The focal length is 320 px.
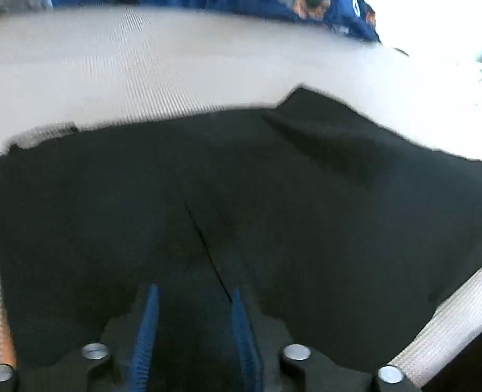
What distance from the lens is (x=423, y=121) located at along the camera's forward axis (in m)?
0.430

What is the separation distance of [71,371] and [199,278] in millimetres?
85

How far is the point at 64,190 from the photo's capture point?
14.1 cm

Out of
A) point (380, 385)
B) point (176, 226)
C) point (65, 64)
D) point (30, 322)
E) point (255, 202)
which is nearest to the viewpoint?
point (380, 385)

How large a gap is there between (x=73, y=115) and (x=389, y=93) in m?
0.446

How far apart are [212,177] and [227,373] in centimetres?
10.3

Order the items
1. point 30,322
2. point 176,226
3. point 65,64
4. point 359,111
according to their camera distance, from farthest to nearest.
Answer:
point 359,111 → point 65,64 → point 176,226 → point 30,322

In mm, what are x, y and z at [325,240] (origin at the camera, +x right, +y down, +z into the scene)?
(48, 25, 175)

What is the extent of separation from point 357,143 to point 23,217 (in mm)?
224

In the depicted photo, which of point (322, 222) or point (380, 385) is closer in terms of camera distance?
point (380, 385)

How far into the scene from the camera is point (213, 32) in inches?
14.44

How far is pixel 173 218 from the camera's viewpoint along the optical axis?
0.154 metres

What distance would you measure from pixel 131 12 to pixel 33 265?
1.192ft

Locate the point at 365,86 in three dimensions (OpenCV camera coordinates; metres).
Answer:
(0.185, -0.156, 0.419)

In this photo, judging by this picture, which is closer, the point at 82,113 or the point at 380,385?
the point at 380,385

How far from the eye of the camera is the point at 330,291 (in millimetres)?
157

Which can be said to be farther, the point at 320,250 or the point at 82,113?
the point at 82,113

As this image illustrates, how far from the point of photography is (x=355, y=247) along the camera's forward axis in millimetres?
179

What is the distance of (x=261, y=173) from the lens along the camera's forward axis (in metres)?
0.192

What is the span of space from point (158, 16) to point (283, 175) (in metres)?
0.306

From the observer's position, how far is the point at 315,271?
16.2 centimetres

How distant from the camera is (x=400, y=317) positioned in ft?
0.523

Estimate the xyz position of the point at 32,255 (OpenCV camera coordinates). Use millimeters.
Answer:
(-91, 26, 116)
